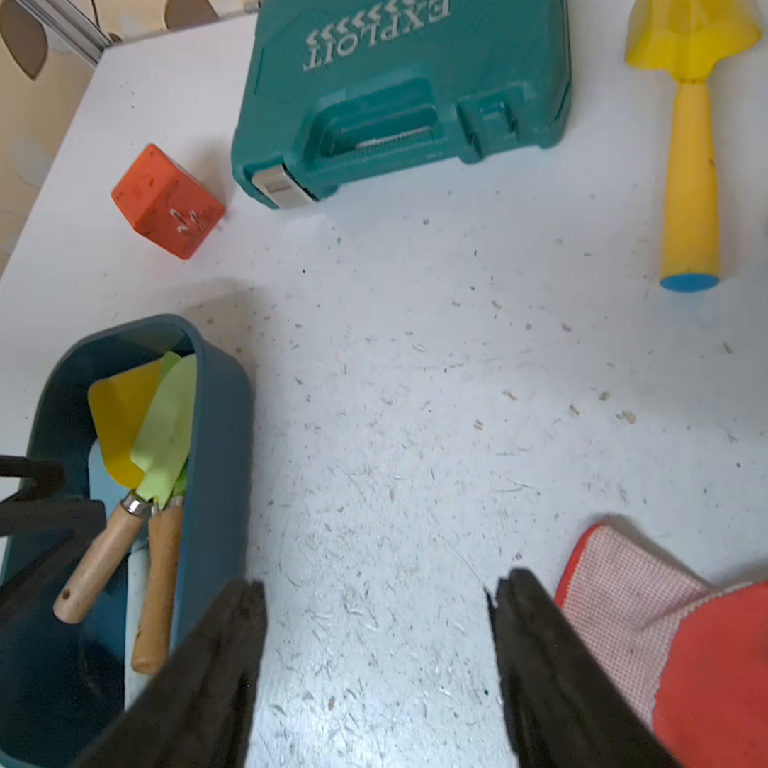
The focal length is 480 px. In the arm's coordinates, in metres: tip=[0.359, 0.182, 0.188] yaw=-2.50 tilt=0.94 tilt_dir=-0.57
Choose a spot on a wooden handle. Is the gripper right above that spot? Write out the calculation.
Wooden handle: at (85, 583)
Where the gripper would land: (518, 570)
Error right in the image: about -0.270 m
Error up in the image: about -0.013 m
Image right, in the arm's axes = (cos(yaw), sin(yaw)) = (cos(-2.50), sin(-2.50)) = (-0.801, -0.598)
Image up, in the arm's axes = (-sin(yaw), cos(yaw)) = (0.598, -0.801)
Move = error right * image right + error up * image up = -0.270 * (-0.801, -0.598) + (-0.013) * (0.598, -0.801) = (0.208, 0.172) m
New position = tip + move = (0.359, 0.182) + (0.208, 0.172) = (0.567, 0.354) m
Distance to move = sqrt(0.208^2 + 0.172^2) = 0.270 m
Lined up (within 0.02 m)? 0.270 >= 0.02, so no
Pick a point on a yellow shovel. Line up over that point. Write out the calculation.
Yellow shovel: at (694, 19)
Where the gripper would land: (518, 570)
Error right in the image: about 0.130 m
Error up in the image: about 0.266 m
Image right, in the arm's axes = (cos(yaw), sin(yaw)) = (cos(-2.50), sin(-2.50)) = (-0.801, -0.598)
Image up, in the arm's axes = (-sin(yaw), cos(yaw)) = (0.598, -0.801)
Move = error right * image right + error up * image up = 0.130 * (-0.801, -0.598) + 0.266 * (0.598, -0.801) = (0.055, -0.291) m
New position = tip + move = (0.359, 0.182) + (0.055, -0.291) = (0.414, -0.109) m
Distance to move = sqrt(0.055^2 + (-0.291)^2) = 0.296 m
Lined up before moving (within 0.02 m)? 0.296 >= 0.02, so no
